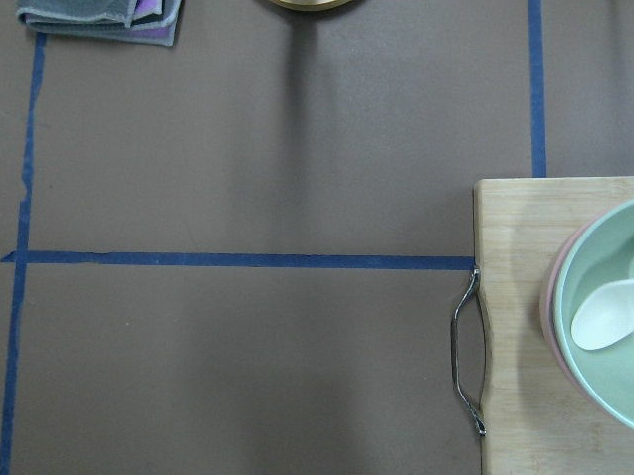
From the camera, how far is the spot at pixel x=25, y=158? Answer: I'd estimate 376 mm.
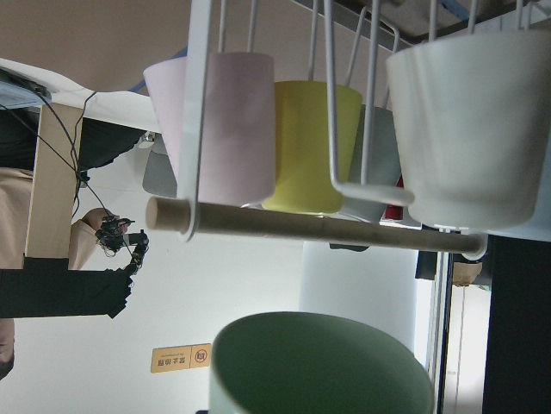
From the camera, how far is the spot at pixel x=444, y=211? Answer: I'd estimate 183 mm.
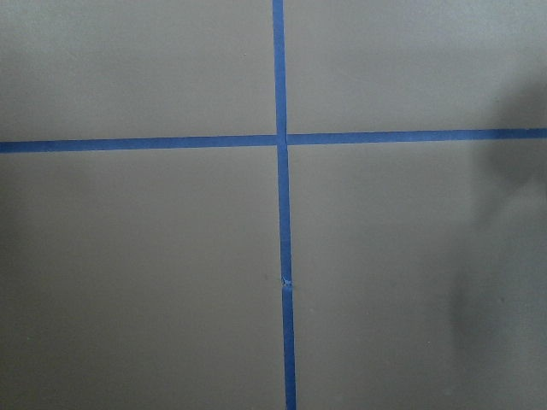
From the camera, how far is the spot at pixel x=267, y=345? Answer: I'd estimate 372 mm.
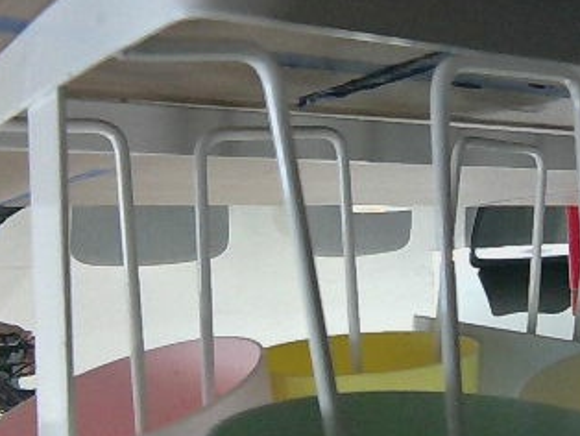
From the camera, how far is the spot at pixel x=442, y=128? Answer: I'd estimate 157 mm.
